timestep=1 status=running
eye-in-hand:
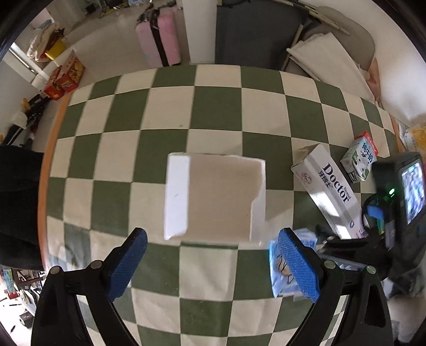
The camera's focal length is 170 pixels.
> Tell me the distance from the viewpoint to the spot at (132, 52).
Depth: 1206 mm.
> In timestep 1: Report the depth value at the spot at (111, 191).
217 mm, roughly.
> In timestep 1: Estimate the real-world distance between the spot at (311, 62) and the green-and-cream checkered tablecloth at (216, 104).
About 649 mm, straight-line.
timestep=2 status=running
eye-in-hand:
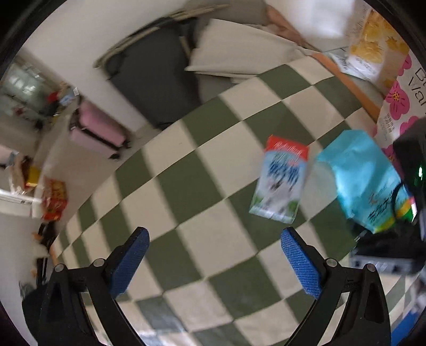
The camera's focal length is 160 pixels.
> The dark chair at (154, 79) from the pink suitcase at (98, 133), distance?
My estimate is 614 mm.
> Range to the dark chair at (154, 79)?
Approximately 689 mm.
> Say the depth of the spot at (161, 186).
That's 232 mm.
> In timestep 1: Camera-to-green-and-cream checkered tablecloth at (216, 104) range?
246 mm or so.
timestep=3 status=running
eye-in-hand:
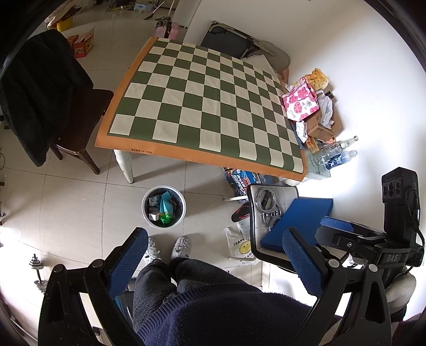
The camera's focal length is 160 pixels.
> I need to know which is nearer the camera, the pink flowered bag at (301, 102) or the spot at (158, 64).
It's the spot at (158, 64).
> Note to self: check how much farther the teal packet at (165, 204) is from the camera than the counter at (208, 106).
Around 336 mm deeper.
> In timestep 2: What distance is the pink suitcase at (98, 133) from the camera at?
937 mm, roughly.
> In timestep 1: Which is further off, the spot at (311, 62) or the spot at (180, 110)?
The spot at (311, 62).
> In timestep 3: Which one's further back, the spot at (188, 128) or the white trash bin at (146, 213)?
The white trash bin at (146, 213) is the farther one.
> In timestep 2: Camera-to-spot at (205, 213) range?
Depth: 209 mm.
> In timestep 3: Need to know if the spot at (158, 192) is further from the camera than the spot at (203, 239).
no
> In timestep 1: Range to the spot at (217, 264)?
199 mm or so.
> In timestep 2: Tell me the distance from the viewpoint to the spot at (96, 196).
260 mm from the camera.
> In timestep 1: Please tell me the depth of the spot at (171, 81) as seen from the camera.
256 mm.
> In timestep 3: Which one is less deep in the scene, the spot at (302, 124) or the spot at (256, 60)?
The nearer one is the spot at (302, 124).
